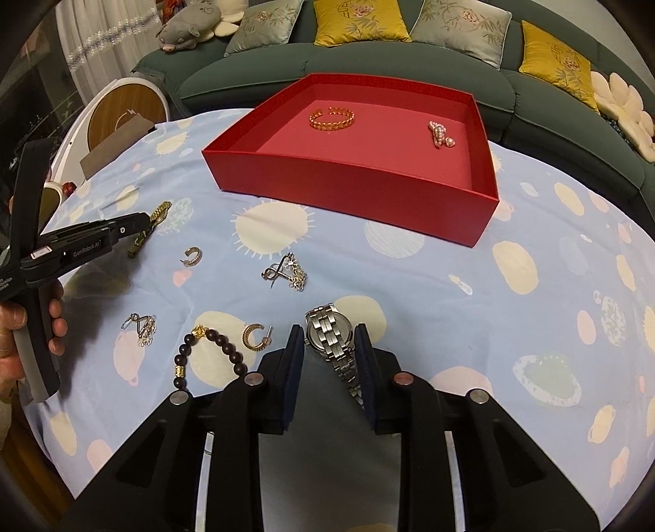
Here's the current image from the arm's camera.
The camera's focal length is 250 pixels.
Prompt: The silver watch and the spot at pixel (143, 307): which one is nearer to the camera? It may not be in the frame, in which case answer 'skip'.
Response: silver watch

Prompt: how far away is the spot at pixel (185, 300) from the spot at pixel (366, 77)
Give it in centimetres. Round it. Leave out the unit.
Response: 35

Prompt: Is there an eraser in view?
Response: No.

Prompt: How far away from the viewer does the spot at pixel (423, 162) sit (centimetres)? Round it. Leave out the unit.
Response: 23

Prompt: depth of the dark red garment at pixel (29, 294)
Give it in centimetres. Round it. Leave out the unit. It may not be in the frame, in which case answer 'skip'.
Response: skip

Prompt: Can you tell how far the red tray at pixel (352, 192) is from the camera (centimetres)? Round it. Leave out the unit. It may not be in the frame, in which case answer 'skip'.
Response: 17

